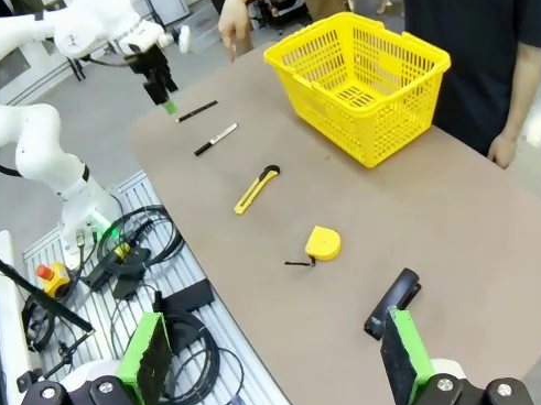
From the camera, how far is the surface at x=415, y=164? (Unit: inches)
31.3
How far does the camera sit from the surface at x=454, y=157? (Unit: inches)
30.7
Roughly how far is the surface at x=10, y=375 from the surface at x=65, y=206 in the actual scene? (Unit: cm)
50.7
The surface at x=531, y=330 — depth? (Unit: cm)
52.0
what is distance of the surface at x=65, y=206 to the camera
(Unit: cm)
105.6
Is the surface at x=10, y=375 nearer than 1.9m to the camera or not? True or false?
True.
